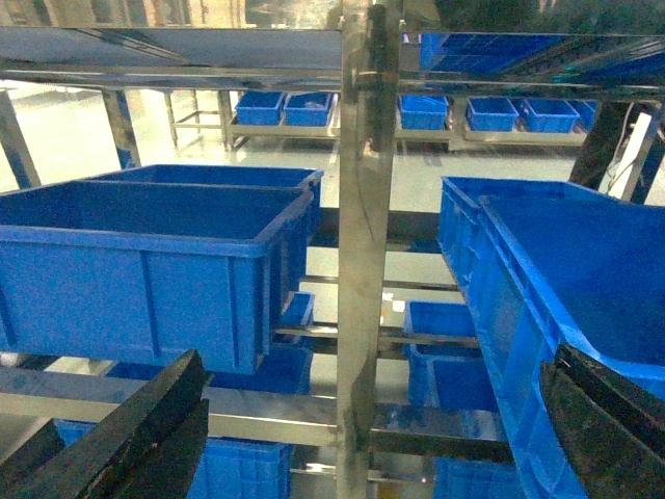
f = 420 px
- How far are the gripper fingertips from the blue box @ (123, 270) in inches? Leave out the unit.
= 17.6
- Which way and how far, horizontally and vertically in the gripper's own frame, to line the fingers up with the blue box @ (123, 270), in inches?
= 9.9 to the left, 7.0 down
